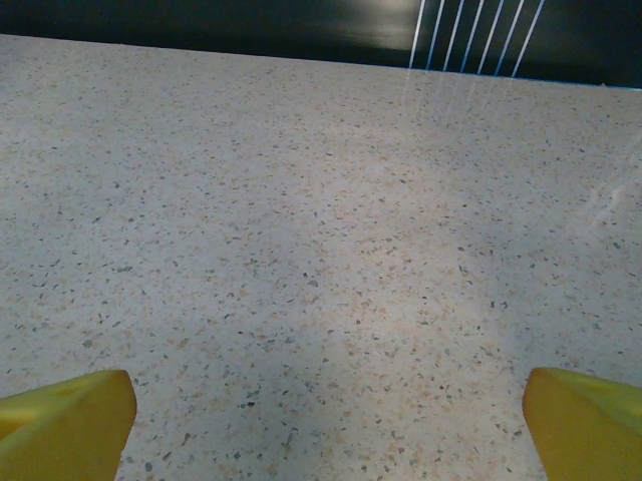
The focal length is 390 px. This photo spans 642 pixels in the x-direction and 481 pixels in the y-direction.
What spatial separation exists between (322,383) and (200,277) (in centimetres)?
8.6

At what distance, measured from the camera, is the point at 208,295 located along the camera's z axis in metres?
0.201

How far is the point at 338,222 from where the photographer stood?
0.242 m

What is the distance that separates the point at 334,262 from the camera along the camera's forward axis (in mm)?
220

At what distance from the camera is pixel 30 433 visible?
6.4 centimetres

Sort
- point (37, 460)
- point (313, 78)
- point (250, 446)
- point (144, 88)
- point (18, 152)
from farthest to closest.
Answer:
point (313, 78), point (144, 88), point (18, 152), point (250, 446), point (37, 460)

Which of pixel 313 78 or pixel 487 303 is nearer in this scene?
pixel 487 303

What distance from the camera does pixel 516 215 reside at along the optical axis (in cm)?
25.4

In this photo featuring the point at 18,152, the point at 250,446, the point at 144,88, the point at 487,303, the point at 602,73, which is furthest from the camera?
the point at 602,73

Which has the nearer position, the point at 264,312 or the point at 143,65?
the point at 264,312

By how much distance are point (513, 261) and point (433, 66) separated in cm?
28.2

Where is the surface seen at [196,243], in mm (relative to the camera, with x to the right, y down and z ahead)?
(-72, -1, 225)

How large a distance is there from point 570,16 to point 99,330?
0.474 metres

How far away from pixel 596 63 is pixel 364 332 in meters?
0.412

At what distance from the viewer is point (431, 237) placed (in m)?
0.237

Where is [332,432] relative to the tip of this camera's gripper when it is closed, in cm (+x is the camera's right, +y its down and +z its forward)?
(0.3, 4.2, 6.6)

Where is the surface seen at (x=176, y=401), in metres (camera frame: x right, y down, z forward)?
(-0.062, 0.066, 0.164)

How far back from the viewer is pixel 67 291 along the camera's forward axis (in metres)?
0.199

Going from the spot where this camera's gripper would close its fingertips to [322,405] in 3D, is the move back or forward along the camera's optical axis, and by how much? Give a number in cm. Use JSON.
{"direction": "forward", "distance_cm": 7.3}

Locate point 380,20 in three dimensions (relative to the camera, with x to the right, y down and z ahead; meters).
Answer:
(0.059, -0.227, 0.394)

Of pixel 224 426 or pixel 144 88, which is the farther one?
pixel 144 88

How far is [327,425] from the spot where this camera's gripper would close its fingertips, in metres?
0.079

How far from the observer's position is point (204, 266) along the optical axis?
0.214 metres

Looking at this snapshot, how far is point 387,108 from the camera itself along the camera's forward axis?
342 mm

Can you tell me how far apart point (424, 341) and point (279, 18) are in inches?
14.29

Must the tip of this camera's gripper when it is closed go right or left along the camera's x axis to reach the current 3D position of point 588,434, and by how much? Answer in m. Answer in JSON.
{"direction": "right", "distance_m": 0.048}

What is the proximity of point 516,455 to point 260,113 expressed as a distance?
28.8cm
